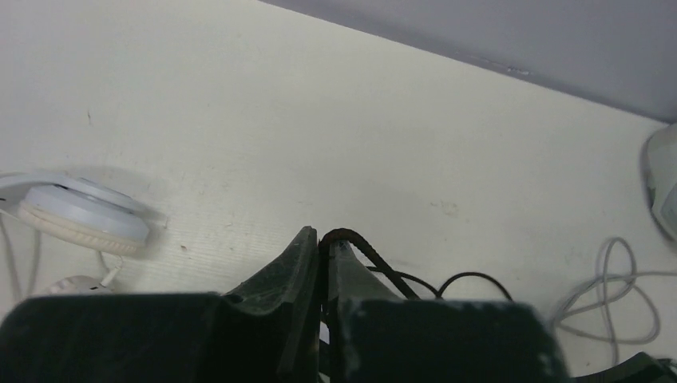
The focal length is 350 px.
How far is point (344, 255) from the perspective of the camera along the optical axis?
10.8 centimetres

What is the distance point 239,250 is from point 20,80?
272 mm

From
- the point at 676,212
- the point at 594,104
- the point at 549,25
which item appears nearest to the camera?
the point at 549,25

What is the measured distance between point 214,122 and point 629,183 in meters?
0.56

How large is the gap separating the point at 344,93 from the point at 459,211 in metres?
0.20

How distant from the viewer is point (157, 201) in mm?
341

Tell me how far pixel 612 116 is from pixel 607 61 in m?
0.11

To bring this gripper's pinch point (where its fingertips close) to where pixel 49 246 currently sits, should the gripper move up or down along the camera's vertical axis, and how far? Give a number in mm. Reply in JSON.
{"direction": "down", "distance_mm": 30}

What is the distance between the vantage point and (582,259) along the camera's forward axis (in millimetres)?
440

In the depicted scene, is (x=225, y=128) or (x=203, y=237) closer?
(x=203, y=237)

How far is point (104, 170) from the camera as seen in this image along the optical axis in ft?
1.10

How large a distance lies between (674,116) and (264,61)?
0.61 m

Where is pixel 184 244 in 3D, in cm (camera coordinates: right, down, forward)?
(-14.9, 4.8, 33.8)

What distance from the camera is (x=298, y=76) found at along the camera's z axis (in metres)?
0.41

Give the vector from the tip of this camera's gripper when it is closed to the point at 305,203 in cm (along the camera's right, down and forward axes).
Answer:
(-2.9, -0.8, 22.5)

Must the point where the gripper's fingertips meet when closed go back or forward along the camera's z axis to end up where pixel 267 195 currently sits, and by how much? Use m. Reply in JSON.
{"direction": "forward", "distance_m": 0.217}

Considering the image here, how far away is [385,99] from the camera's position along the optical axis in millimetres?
425

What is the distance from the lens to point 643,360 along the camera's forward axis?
23.9cm

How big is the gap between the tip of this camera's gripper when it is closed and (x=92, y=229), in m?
0.21

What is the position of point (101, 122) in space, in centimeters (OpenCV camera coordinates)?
(-23.6, -7.4, 34.4)

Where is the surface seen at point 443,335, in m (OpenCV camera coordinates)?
(0.010, 0.013, 0.032)

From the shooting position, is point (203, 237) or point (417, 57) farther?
point (417, 57)

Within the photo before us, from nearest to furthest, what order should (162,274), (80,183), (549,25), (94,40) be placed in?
1. (80,183)
2. (162,274)
3. (94,40)
4. (549,25)

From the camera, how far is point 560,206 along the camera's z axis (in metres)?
0.45

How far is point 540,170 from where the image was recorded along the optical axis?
455 mm

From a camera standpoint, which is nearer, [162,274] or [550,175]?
[162,274]

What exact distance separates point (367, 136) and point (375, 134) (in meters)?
0.01
